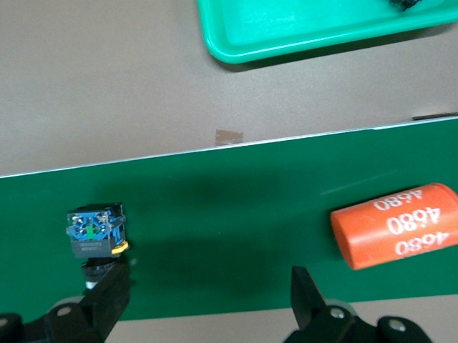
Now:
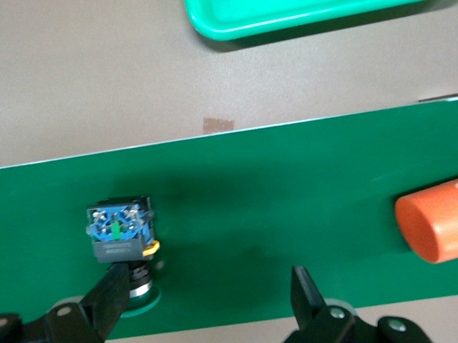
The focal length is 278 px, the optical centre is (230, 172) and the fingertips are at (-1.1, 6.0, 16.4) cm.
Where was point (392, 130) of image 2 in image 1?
[380, 147]
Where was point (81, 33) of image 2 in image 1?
[113, 55]
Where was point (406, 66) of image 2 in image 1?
[401, 86]
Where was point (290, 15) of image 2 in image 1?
[295, 41]
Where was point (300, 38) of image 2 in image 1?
[304, 61]
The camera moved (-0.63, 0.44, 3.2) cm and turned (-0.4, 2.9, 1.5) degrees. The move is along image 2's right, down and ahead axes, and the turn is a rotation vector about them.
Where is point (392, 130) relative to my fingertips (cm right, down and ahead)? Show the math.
In image 1: (380, 147)
Lens distortion: small
Corrected for the turn = (380, 147) rotated by (0.4, -2.9, -1.5) degrees = (362, 142)
Shift in x = 362 - 392 = -30 px
Pixels from centre = 362 - 230 = 132 px
Depth = (focal length · move right - pixels from centre · move ahead) / shift = (278 · (-0.63) - 132 · 3.2) / (-30) = (-175.14 - 422.4) / (-30) = -597.54 / (-30) = 19.9 cm
Right of the camera = (x - centre x) · depth / focal length = (392 - 230) · 19.9 / 278 = 11.6 cm
Down from the camera = (y - centre y) · depth / focal length = (130 - 172) · 19.9 / 278 = -3.0 cm
From the fingertips = (right, down, depth) - fingertips = (11.6, -3.0, 19.9) - (-1.1, 6.0, 16.4) = (12.7, -9.0, 3.5) cm
Is that point where the fingertips would close? no
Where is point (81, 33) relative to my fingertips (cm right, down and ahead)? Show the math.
In image 1: (113, 55)
Lens distortion: small
Corrected for the turn = (113, 55) rotated by (0.4, -2.9, -1.5) degrees = (93, 53)
Shift in y = 53 - 33 = 20 px
Pixels from centre = 53 - 172 = -119 px
Depth = (focal length · move down - pixels from centre · move ahead) / shift = (278 · 0.44 - (-119) · 3.2) / 20 = (122.32 - (-380.8)) / 20 = 503.12 / 20 = 25.2 cm
Right of the camera ≈ -13.7 cm
Down from the camera ≈ -12.8 cm
From the fingertips = (right, down, depth) - fingertips = (-13.7, -12.8, 25.2) - (-1.1, 6.0, 16.4) = (-12.6, -18.8, 8.8) cm
Is that point where the fingertips would close? no
